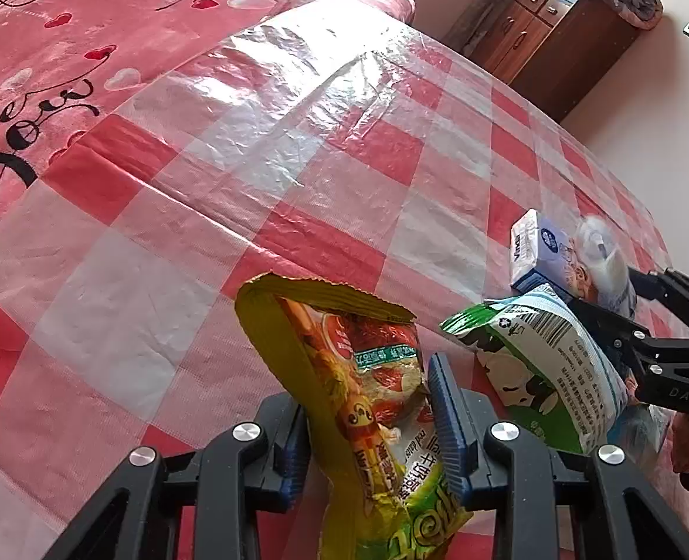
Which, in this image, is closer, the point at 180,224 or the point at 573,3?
the point at 180,224

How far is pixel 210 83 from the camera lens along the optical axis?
18.8cm

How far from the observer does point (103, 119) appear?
0.482ft

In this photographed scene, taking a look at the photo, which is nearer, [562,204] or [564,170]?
[562,204]

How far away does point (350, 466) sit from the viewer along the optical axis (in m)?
0.085

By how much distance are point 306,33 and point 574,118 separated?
144.6cm

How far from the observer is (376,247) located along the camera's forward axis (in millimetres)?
171

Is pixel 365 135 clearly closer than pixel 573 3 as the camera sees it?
Yes

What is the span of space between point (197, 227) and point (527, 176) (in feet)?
0.879

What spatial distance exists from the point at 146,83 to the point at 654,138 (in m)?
1.284

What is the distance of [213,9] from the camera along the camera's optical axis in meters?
0.442

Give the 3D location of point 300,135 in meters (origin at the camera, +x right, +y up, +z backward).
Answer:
(-0.026, 0.082, -0.192)

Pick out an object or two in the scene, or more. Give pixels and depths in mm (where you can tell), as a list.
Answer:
- small blue-and-white carton (538,251): 179 mm
- green-and-white packet (546,366): 138 mm
- red-and-white checked plastic sheet (277,172): 172 mm
- bed (89,67)
- yellow snack bag (376,442): 86 mm

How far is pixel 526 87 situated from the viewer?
1.210m

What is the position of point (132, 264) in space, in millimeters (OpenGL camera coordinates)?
(-83, 6, -123)

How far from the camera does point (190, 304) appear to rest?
126 millimetres

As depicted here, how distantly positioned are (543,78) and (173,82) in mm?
1520

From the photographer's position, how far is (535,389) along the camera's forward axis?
0.142m
